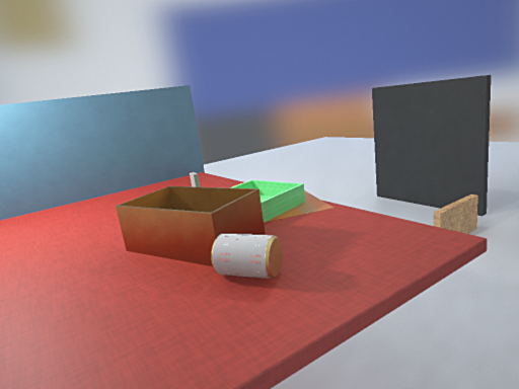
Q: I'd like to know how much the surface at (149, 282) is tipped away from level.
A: 0°.
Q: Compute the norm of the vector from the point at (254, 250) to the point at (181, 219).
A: 188 mm.
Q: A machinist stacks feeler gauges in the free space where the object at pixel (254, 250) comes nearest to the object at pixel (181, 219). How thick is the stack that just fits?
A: 10 mm.
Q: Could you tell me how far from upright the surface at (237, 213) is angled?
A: 0°.
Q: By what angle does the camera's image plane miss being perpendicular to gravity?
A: 75°.
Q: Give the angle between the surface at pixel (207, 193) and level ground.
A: 90°.
